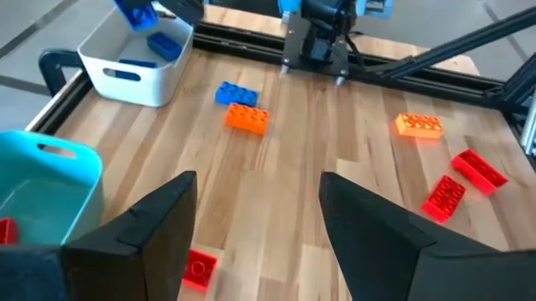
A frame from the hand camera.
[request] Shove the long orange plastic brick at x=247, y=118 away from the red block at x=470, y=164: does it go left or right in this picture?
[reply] left
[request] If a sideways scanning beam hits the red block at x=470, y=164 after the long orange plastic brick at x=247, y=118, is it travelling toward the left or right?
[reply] right
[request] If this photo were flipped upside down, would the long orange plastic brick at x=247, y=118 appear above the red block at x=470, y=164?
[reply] no
